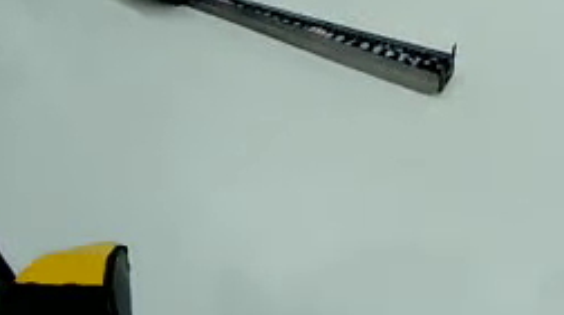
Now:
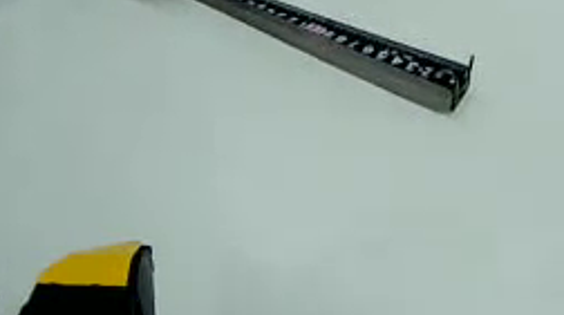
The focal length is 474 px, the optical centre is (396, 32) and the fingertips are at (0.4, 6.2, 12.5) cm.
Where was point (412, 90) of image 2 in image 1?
[404, 77]
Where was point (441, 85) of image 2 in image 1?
[429, 71]
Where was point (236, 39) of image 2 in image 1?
[243, 45]
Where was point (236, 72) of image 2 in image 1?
[247, 72]
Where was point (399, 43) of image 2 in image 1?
[391, 38]
